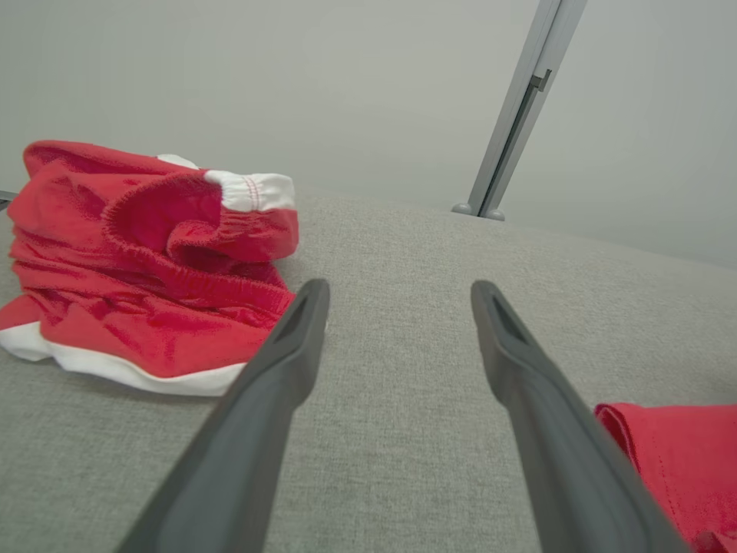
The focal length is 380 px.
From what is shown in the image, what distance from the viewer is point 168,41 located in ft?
2.040

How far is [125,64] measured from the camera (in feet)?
2.139

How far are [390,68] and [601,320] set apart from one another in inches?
20.53

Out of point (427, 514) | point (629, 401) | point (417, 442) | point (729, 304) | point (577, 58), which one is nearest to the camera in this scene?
point (427, 514)

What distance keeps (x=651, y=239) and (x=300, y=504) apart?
87.8 centimetres

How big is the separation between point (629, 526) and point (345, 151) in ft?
2.356

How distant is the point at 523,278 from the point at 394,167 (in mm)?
454

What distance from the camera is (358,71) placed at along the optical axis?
0.621 metres

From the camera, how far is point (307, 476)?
0.584 feet

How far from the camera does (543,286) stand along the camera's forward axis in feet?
1.049

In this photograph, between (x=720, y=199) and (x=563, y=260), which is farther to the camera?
(x=720, y=199)

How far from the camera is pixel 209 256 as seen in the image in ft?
0.697

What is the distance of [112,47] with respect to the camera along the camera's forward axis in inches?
25.07

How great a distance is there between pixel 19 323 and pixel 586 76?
2.460ft

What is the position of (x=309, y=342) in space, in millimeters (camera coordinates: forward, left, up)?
(88, 13, -15)

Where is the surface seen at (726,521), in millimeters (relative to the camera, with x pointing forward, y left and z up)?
(167, -181, -126)

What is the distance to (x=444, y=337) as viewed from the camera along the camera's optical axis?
25.4cm

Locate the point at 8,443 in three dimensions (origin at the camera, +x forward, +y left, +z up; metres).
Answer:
(0.174, 0.156, -0.072)

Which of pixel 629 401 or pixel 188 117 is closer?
pixel 629 401

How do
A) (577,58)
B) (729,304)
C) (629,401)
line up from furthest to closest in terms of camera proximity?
1. (577,58)
2. (729,304)
3. (629,401)

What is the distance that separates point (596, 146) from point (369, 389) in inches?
26.61

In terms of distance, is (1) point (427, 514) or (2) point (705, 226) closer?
(1) point (427, 514)

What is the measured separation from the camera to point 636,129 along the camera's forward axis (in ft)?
2.030
